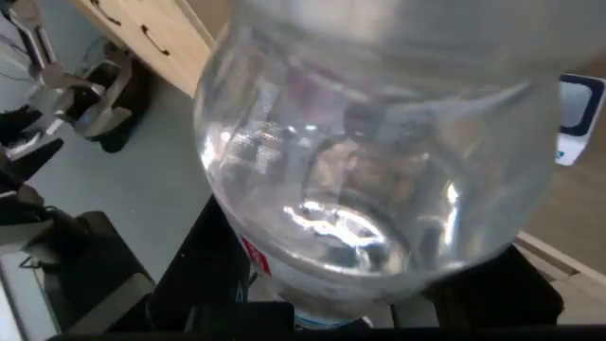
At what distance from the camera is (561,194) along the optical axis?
1.411 ft

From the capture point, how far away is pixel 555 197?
43.1 cm

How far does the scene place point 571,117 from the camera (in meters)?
0.404

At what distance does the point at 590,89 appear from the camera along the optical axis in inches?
16.22

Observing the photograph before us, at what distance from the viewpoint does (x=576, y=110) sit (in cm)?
40.8

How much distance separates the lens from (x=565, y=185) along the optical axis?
433mm

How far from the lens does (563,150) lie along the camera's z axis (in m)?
0.401

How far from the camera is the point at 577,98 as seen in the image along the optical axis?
16.33 inches

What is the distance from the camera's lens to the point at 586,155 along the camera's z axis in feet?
1.449
